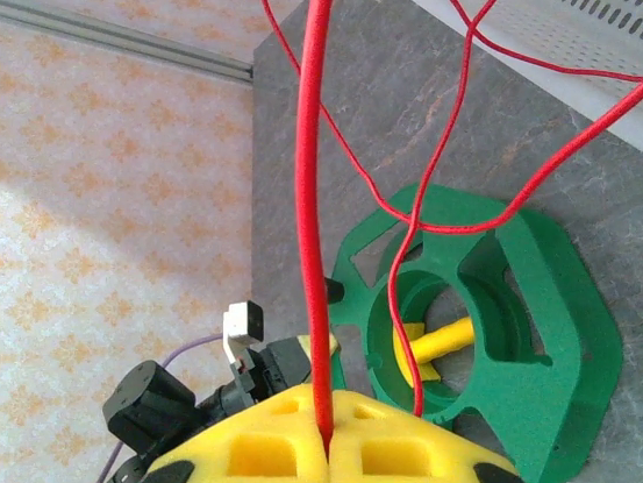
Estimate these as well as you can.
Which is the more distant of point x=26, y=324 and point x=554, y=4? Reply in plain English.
My answer is point x=26, y=324.
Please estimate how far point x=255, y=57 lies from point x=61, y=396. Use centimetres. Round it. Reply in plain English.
Straight line: 68 cm.
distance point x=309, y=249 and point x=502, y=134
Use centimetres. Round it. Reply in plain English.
Somewhere around 38 cm.
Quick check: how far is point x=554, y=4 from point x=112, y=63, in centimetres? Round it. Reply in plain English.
Just about 73 cm.
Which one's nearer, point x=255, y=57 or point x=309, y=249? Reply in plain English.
I'd say point x=309, y=249.
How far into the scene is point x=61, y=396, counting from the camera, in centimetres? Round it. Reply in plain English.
Around 72 cm.
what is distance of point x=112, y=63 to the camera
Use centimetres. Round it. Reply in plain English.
Somewhere near 81 cm.
